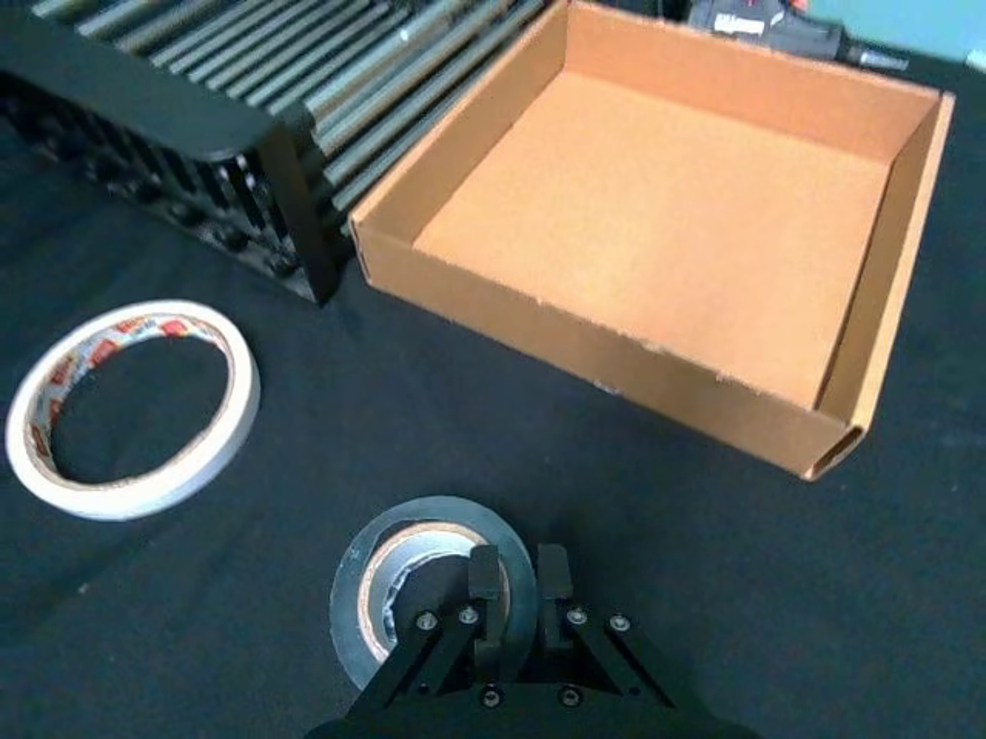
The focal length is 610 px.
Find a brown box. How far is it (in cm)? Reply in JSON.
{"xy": [672, 211], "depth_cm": 29.5}
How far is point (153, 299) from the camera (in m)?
0.275
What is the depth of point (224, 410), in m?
0.228
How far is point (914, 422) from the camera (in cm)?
23.0
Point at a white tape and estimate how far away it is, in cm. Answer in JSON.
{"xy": [139, 496], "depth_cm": 21.2}
